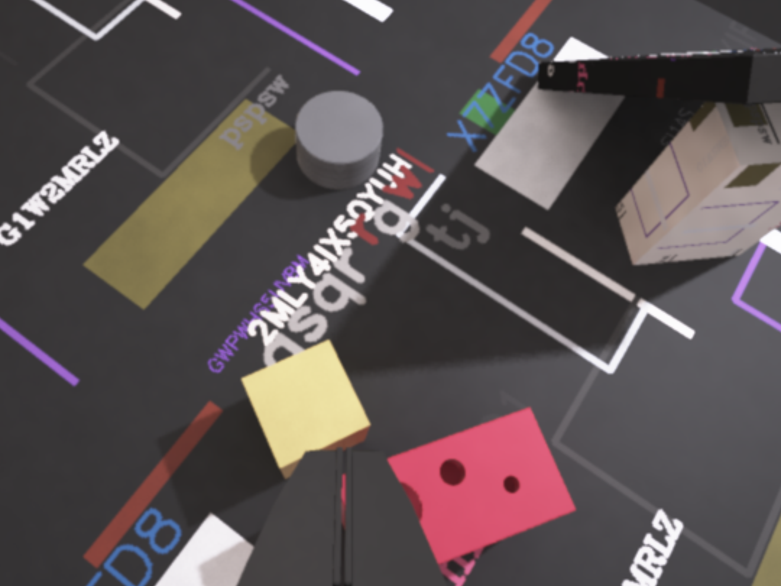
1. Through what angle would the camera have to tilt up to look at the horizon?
67°
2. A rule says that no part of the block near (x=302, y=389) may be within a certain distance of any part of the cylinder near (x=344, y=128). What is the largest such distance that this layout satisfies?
4 inches
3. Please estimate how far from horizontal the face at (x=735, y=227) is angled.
90°
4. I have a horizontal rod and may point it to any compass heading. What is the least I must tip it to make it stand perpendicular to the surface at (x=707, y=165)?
0°
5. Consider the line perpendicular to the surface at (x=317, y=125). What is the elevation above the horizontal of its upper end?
90°
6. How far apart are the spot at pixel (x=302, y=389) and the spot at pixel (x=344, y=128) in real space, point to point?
6 inches
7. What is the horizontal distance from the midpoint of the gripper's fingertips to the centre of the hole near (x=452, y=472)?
2 inches
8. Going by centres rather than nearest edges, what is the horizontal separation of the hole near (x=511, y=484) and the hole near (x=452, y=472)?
1 inch
